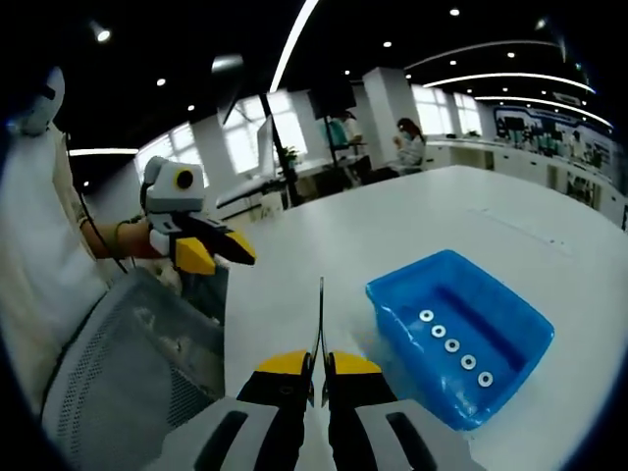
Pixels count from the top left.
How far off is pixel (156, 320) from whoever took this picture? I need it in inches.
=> 7.3 in
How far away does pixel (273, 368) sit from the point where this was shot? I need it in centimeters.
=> 7.8 cm
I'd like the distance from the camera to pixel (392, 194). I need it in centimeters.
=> 60.6 cm
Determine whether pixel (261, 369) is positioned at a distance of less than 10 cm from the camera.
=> yes
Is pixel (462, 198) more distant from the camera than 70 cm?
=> no
